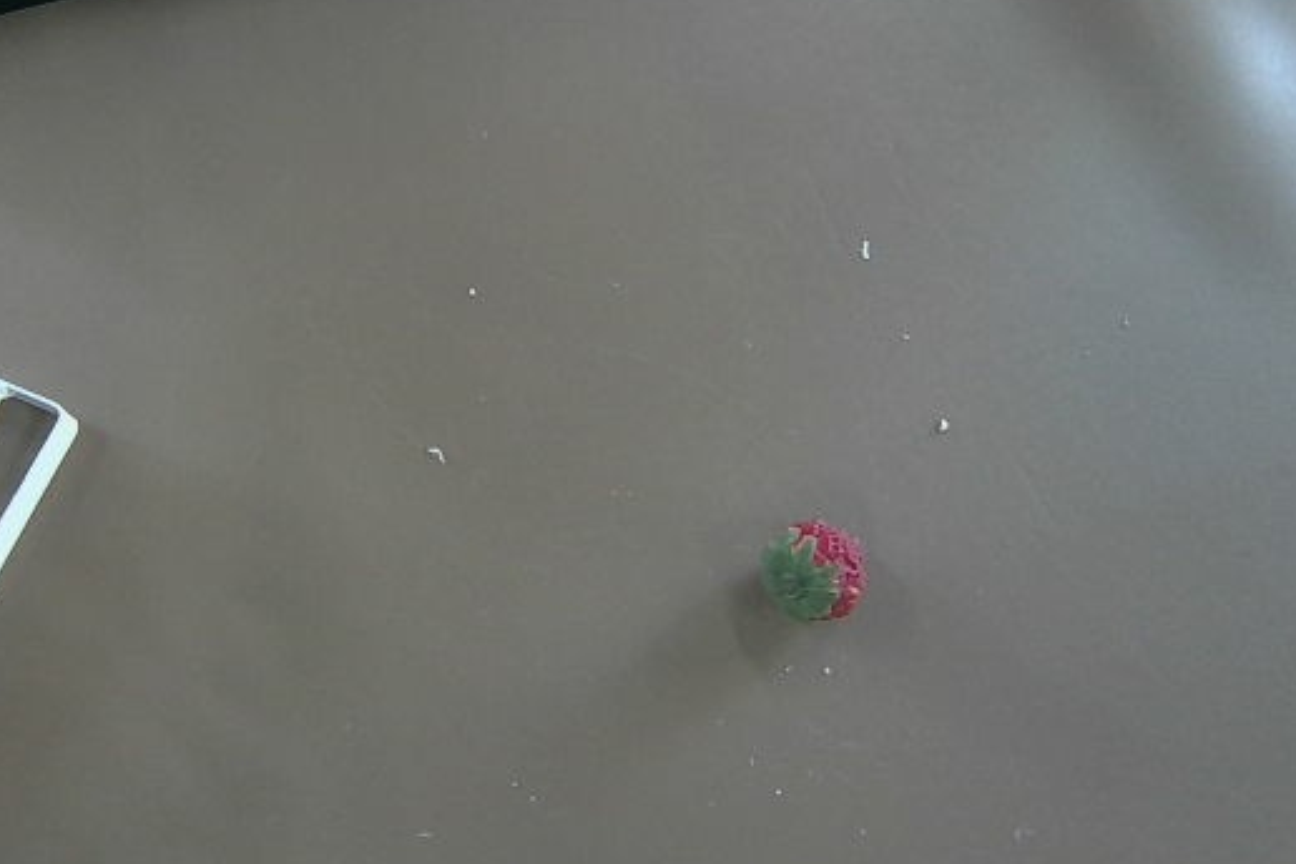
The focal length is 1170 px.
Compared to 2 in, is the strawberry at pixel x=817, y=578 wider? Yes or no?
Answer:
no
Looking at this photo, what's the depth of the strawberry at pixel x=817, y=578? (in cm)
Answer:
36.3 cm
